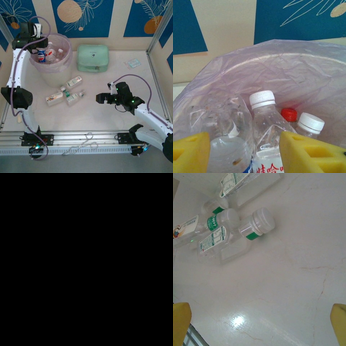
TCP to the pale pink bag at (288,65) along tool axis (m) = 0.093
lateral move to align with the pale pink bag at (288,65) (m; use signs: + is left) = -0.053
